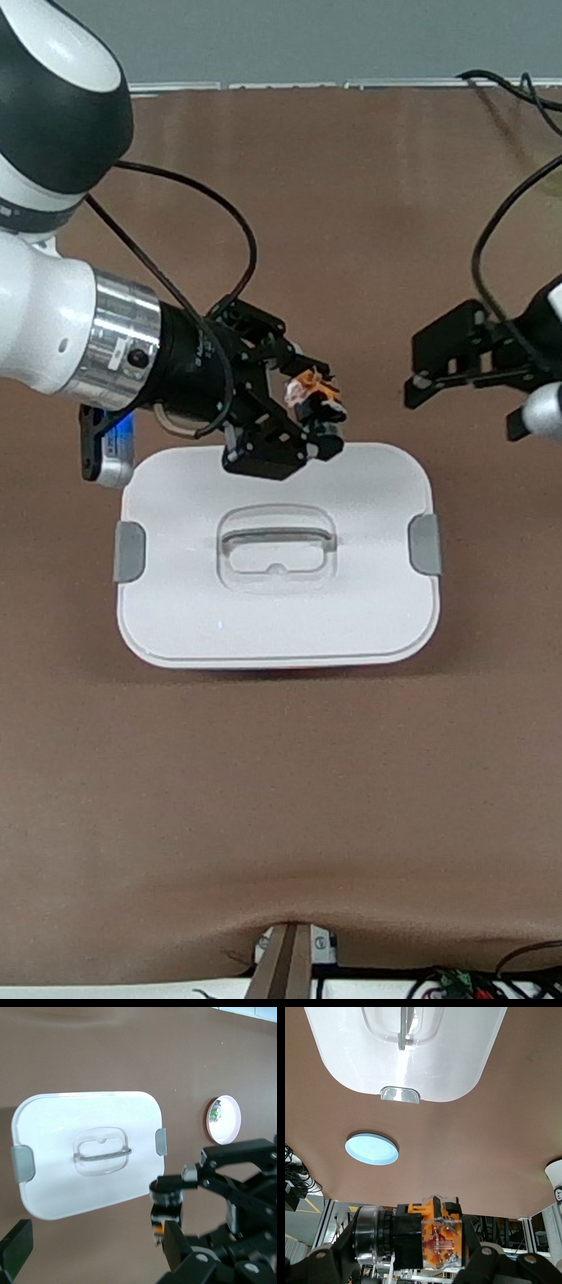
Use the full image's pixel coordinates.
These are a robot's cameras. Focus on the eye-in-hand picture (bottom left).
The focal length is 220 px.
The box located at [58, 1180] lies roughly 275 millimetres from the fingertips.
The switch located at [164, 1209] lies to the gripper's right.
